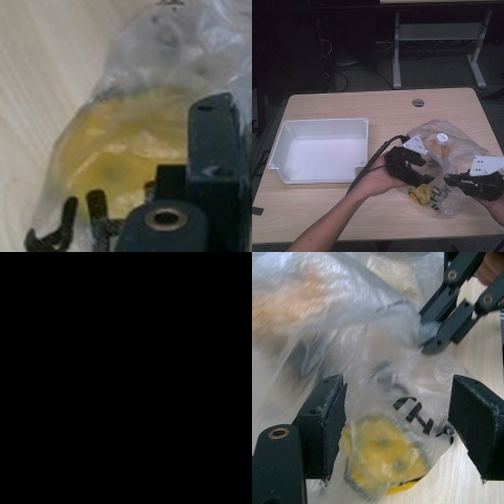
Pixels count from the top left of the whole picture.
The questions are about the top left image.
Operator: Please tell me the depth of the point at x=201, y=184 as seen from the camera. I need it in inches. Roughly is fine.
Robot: Approximately 3 inches
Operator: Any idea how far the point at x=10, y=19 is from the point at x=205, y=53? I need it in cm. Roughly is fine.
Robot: Approximately 11 centimetres
